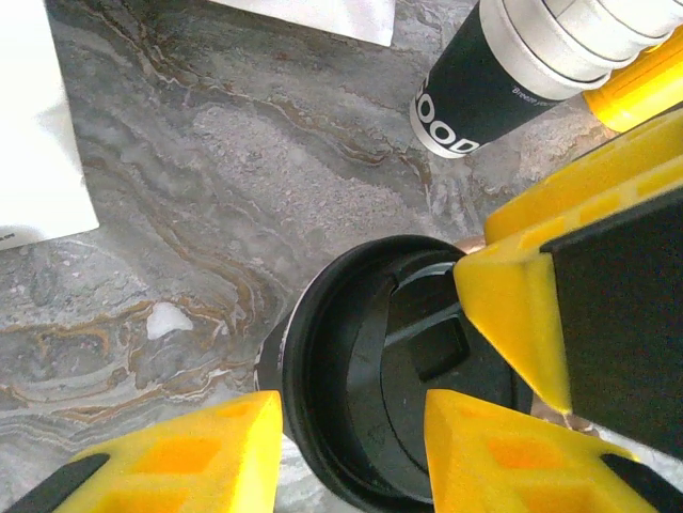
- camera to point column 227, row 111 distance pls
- ~25.8 cm
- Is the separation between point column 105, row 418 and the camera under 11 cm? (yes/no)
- no
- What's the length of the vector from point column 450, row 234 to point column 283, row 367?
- ~21.3 cm
